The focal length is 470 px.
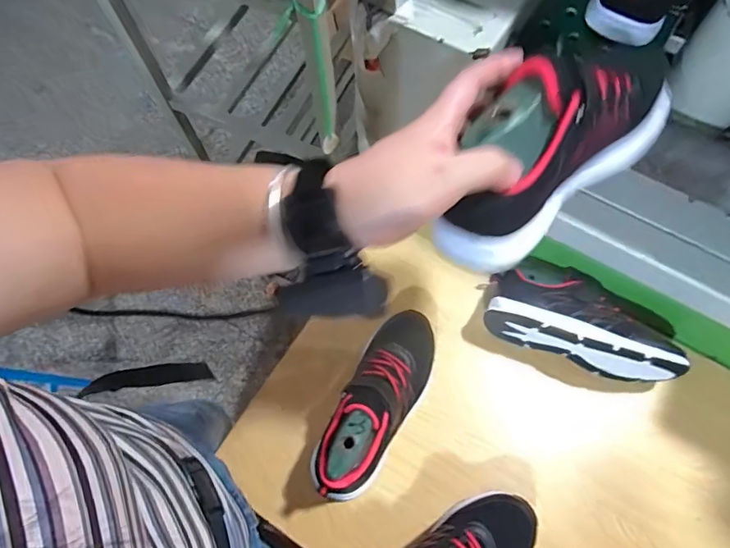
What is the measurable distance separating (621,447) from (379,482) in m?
0.31

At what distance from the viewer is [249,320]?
1.45 metres

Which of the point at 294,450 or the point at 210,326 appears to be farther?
the point at 210,326

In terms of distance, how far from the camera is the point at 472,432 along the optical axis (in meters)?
0.61

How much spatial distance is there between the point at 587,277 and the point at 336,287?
1.490 feet

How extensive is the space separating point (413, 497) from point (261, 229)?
42.3cm

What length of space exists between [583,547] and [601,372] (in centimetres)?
21.1

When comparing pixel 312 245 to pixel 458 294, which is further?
pixel 458 294

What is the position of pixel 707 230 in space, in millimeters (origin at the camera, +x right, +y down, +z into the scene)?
(407, -52, 559)

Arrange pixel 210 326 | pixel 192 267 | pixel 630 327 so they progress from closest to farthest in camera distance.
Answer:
pixel 192 267
pixel 630 327
pixel 210 326

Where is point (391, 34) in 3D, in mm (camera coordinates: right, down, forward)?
(27, -242, 477)

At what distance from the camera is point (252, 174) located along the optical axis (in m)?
0.30

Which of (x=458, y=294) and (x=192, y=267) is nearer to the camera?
(x=192, y=267)

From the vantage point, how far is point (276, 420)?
0.61 m

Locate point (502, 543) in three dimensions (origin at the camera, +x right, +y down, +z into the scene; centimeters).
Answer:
(15.2, 29.7, 52.0)

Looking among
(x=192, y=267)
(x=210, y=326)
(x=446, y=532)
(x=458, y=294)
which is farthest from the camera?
(x=210, y=326)

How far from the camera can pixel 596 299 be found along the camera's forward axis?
59.7 centimetres

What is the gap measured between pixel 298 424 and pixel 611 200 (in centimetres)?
47.3

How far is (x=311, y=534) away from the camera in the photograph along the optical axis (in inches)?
21.98

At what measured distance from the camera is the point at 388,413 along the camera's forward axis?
52.3 cm

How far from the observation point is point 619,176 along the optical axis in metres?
0.56

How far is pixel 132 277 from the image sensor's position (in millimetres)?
332

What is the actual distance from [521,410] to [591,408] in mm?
90
